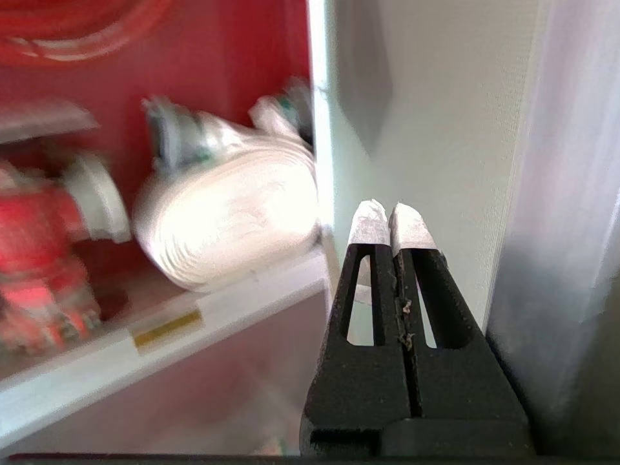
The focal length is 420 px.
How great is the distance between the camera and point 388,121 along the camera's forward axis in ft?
1.649

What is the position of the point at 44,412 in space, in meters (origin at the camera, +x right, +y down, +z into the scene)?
(-0.322, 0.220, 0.551)

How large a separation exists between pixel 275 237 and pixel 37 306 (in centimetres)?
32.6

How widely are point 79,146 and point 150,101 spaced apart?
4.48 inches

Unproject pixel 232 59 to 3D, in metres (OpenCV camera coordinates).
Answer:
(-0.121, -0.276, 0.689)

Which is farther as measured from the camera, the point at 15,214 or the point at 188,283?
the point at 188,283

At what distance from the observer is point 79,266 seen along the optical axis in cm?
57.8

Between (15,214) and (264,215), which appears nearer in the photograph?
(15,214)

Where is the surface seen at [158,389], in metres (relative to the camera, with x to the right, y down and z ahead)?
(-0.218, 0.230, 0.642)

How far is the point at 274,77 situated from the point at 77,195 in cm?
37.2

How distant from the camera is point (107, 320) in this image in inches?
23.81

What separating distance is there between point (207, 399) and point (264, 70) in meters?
0.552

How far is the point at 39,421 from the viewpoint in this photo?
55.3 centimetres

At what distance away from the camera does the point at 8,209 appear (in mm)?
491

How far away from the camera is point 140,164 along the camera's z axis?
667 millimetres

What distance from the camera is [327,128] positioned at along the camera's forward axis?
628 millimetres

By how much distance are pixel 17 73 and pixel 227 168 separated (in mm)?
264

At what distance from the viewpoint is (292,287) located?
0.718 m

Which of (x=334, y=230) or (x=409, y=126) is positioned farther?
(x=334, y=230)

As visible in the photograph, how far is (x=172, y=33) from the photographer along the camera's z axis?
62.4 cm

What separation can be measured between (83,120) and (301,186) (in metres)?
0.320
